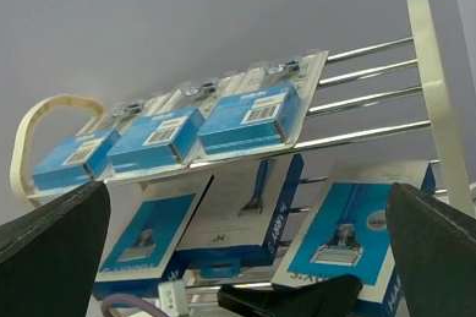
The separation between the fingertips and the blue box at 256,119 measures 0.271 m.
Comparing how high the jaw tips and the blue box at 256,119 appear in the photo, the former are lower.
